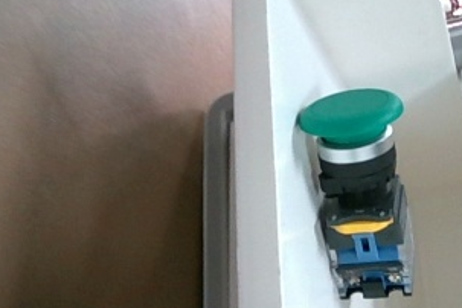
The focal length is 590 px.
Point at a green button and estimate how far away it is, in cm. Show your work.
Location: (351, 119)
Edges: (299, 118), (397, 118)
Size in the image = 397 - 299 = 98 px
Real size ≈ 3.7 cm
Depth = focal length × real size / size in the image = 590 × 3.7 / 98 = 22.3 cm
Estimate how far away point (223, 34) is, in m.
0.387
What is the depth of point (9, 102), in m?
0.203
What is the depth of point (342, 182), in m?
0.228
